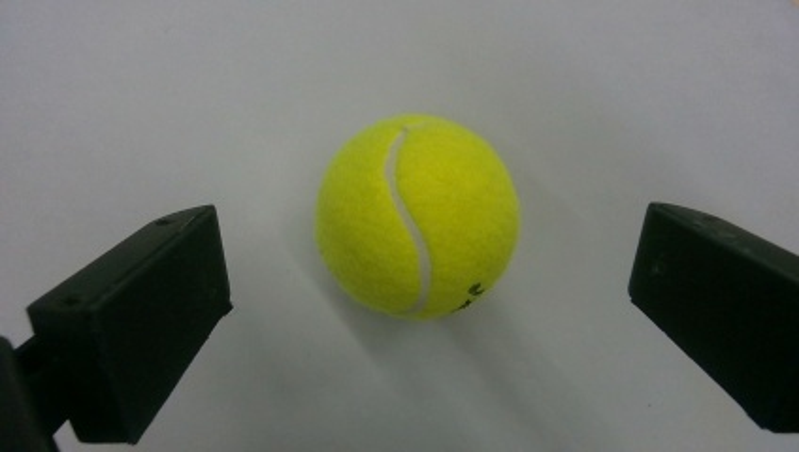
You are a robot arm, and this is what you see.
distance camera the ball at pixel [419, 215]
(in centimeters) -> The distance from the camera to the ball at pixel [419, 215] is 10.9cm.
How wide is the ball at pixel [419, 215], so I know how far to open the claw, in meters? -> In reality, the ball at pixel [419, 215] is 0.062m wide.
